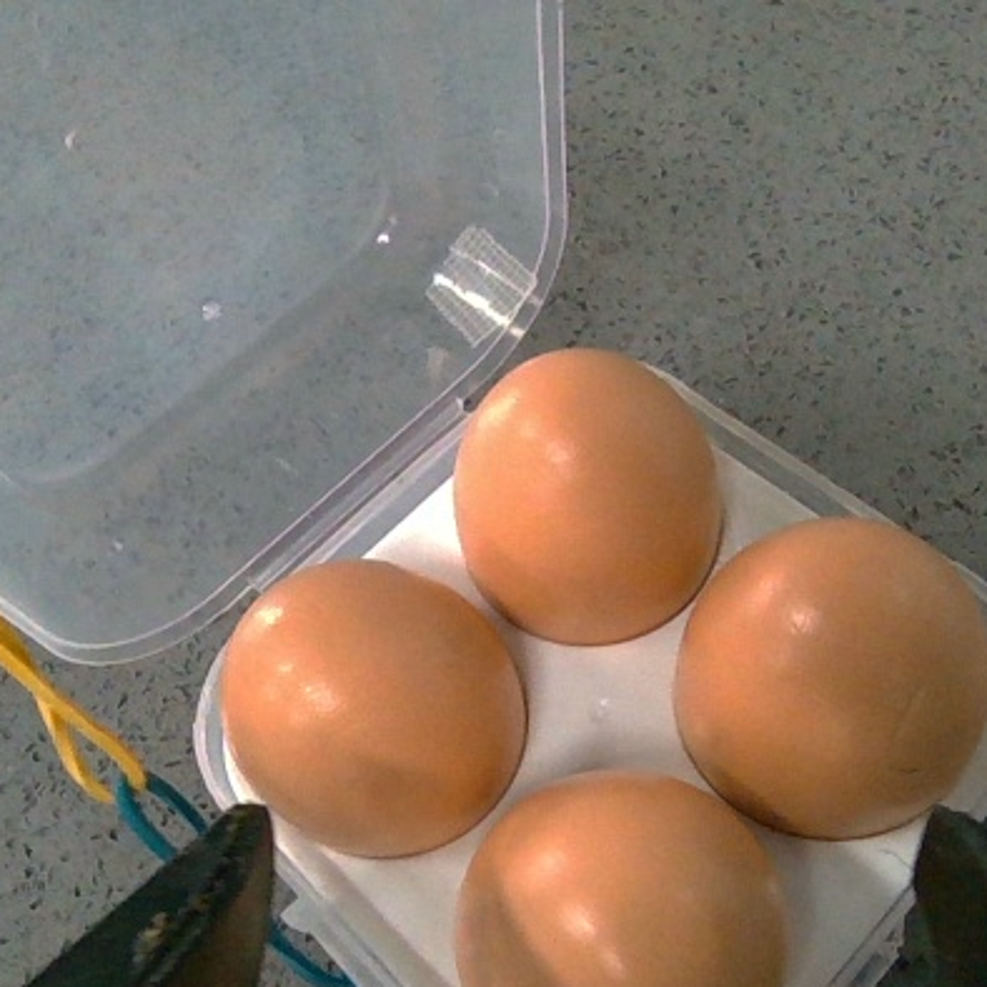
<question>How much is the width of the topmost egg?
[1] 4.1 centimetres
[2] 2.5 centimetres
[3] 6.9 centimetres</question>
<answer>1</answer>
